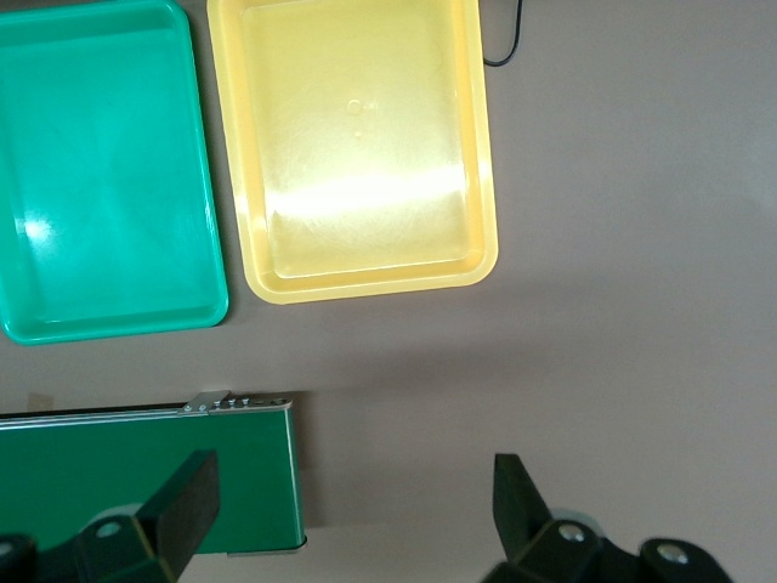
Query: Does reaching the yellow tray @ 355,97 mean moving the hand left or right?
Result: Left.
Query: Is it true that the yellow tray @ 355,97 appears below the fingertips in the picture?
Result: No.
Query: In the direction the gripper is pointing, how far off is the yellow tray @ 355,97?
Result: About 35.8 centimetres.
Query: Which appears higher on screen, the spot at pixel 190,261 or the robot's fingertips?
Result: The spot at pixel 190,261.
